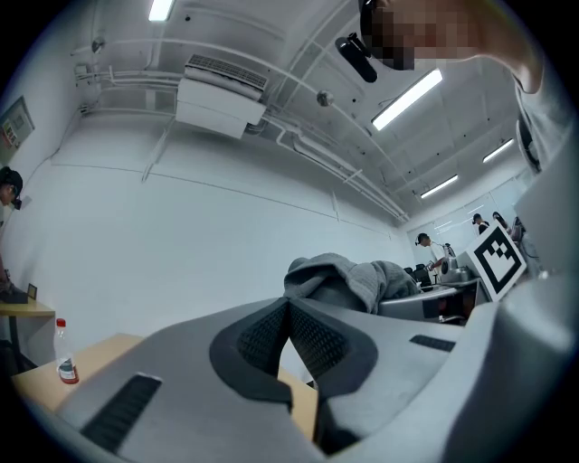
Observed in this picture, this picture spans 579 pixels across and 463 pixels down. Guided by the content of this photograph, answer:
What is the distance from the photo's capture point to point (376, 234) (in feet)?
10.09

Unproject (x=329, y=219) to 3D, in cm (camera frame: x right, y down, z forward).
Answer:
(67.5, -18.9, 220.1)

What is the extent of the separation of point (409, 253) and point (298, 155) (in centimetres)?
509.0

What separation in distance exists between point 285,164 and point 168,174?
5.514ft

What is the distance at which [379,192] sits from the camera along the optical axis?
266.2 centimetres

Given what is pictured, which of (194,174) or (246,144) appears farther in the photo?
(246,144)

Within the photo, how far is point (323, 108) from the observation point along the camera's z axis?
191.3 centimetres

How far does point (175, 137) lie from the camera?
1243 mm

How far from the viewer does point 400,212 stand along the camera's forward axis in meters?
3.69

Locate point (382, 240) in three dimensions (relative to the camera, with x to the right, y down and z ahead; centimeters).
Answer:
(243.3, 24.6, 316.1)

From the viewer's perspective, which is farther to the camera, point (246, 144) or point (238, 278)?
point (246, 144)

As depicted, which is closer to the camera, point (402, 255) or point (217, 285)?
point (217, 285)

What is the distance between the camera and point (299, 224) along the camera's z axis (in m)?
1.78

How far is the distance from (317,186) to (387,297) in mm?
2456

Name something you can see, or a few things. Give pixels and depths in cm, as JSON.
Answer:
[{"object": "cloth", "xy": [348, 278], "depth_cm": 11.1}]

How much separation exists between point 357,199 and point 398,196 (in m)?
2.35

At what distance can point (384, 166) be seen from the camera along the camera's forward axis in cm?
329.4

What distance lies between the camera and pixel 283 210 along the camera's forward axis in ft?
5.65
